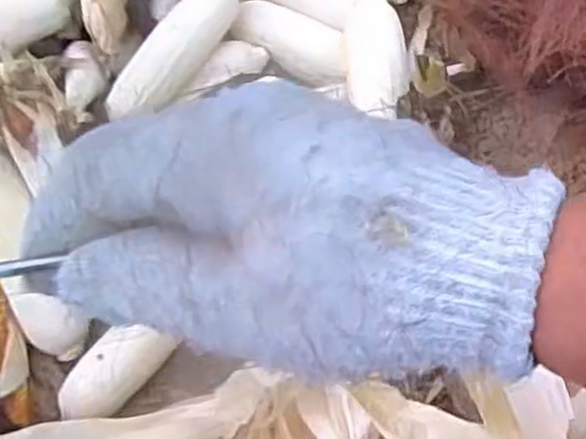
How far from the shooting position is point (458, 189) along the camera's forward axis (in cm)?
20.6

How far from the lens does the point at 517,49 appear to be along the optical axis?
70.3cm

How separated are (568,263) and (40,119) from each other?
63.3 centimetres

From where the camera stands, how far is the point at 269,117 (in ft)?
0.709

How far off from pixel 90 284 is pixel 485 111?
1.977 ft

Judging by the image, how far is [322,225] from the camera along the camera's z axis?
0.200 metres

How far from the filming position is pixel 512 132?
0.765 m

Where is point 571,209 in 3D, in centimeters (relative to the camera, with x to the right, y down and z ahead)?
(7.8, -0.3, 20.3)

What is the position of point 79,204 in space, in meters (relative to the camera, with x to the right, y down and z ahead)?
(-0.059, -0.005, 0.240)

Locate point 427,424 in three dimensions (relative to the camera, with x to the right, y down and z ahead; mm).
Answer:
(83, 121, 458)

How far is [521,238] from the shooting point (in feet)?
0.638

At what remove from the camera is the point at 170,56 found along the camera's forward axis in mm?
783

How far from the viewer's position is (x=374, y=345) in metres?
0.203

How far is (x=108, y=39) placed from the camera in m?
0.833

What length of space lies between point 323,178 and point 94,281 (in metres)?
0.080
